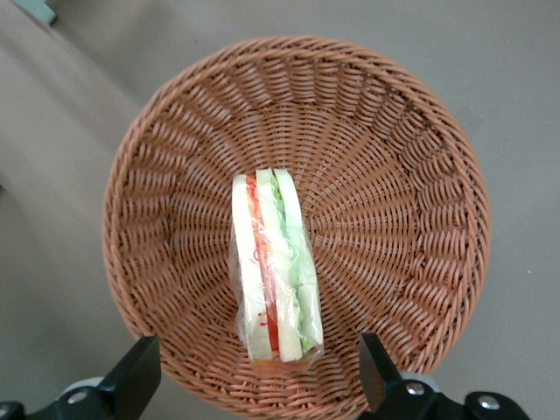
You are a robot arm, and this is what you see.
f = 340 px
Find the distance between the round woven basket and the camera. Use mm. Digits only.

291

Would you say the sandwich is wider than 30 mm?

yep

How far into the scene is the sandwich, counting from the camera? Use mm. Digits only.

198

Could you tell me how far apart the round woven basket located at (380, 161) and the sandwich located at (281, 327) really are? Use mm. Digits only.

169

